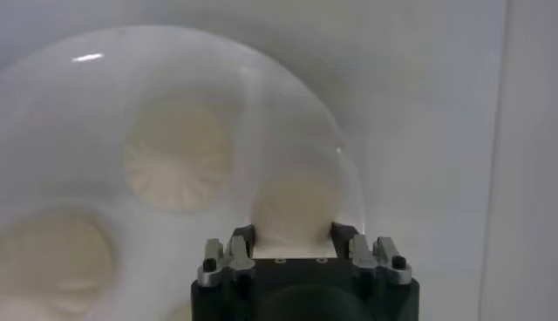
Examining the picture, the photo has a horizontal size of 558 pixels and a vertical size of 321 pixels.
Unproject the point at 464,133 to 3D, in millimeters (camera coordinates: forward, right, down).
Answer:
(304, 192, -32)

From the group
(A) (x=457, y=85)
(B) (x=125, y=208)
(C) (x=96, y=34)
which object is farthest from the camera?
(A) (x=457, y=85)

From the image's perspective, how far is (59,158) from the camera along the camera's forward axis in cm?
20.5

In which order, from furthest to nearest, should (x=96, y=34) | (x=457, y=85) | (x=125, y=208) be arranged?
(x=457, y=85) → (x=125, y=208) → (x=96, y=34)

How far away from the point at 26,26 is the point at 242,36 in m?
0.15

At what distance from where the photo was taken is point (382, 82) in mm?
276

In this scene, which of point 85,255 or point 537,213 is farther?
point 537,213

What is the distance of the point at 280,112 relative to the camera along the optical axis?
0.24 m

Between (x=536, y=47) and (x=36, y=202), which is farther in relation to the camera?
(x=536, y=47)

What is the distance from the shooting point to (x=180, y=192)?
224 millimetres

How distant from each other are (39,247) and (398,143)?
1.012ft

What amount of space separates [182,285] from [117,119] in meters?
0.14

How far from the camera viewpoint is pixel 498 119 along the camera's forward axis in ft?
1.03

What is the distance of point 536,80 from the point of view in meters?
0.30

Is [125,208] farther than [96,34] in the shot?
Yes

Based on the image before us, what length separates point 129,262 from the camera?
0.22 m

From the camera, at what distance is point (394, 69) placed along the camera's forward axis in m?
0.28

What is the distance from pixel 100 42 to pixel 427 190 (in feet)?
1.02

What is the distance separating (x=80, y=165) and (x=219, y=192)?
0.335 ft

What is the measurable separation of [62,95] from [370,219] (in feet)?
0.88

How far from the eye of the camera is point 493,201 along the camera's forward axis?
31.7 cm

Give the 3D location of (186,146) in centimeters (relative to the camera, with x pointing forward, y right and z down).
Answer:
(22.2, -7.4, -1.3)

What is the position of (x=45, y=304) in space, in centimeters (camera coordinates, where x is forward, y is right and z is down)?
(20.6, -16.9, 10.1)
